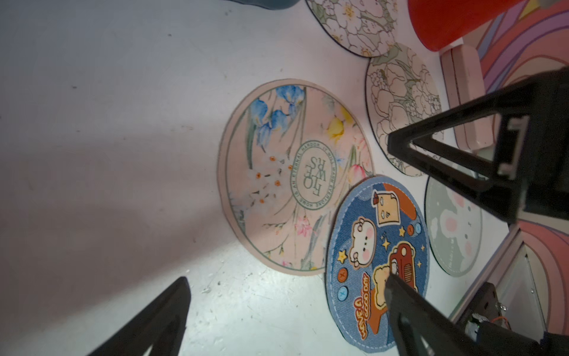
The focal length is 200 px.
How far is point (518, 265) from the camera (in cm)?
41.6
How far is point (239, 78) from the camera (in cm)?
17.3
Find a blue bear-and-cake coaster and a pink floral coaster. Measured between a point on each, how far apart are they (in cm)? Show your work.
Blue bear-and-cake coaster: at (378, 245), depth ≈ 23.1 cm
Pink floral coaster: at (295, 158), depth ≈ 19.1 cm
Offset across the image ≈ 13.4 cm
Depth offset = 23.1 − 19.1 = 4.0 cm
Total distance = √(offset across the image² + depth offset²) = √(13.4² + 4.0²) = 14.0 cm
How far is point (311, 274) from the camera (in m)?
0.186
